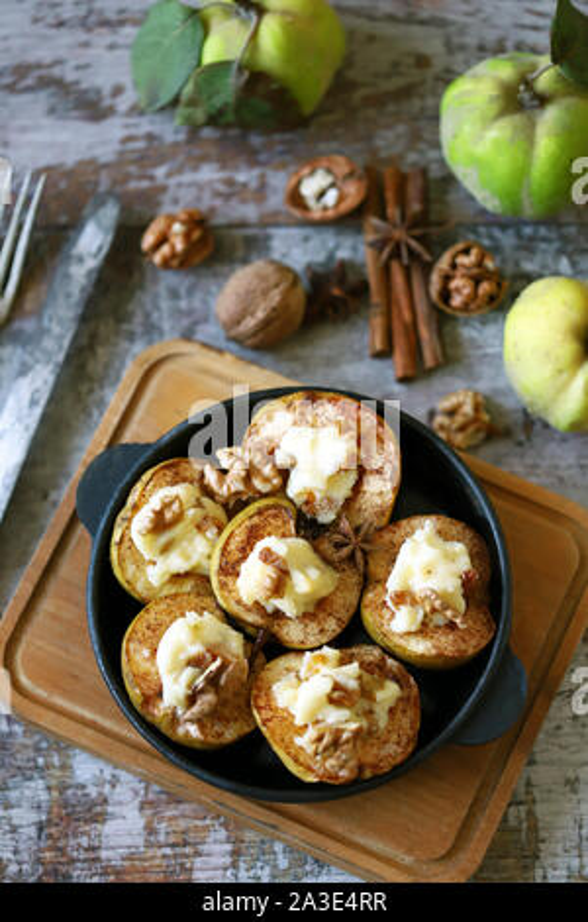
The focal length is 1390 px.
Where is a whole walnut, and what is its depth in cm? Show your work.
Pixel: (261, 305)
Opposite edges: (226, 332), (296, 273)
Apparent span = sqrt((296 - 226)**2 + (332 - 273)**2) = 92 px
Real span ~ 4.5 cm
Distance from the camera = focal length * real span / apparent span = 1390 * 4.5 / 92 = 68.0 cm
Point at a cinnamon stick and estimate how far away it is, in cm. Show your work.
Pixel: (400, 285)
Opposite edges: (392, 163), (406, 379)
Apparent span = sqrt((406 - 392)**2 + (379 - 163)**2) = 216 px
Real span ~ 10.8 cm
Distance from the camera = focal length * real span / apparent span = 1390 * 10.8 / 216 = 69.5 cm
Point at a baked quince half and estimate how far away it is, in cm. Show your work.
Pixel: (338, 713)
Opposite edges: (251, 703), (420, 720)
Apparent span = sqrt((420 - 251)**2 + (720 - 703)**2) = 170 px
Real span ~ 6.9 cm
Distance from the camera = focal length * real span / apparent span = 1390 * 6.9 / 170 = 56.4 cm
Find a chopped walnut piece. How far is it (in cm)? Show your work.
Pixel: (240, 477)
Opposite edges: (204, 475), (281, 479)
Apparent span = sqrt((281 - 204)**2 + (479 - 475)**2) = 77 px
Real span ~ 3.3 cm
Distance from the camera = focal length * real span / apparent span = 1390 * 3.3 / 77 = 59.6 cm
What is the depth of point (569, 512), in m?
0.65
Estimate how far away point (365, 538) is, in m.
0.60
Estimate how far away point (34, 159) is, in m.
0.73
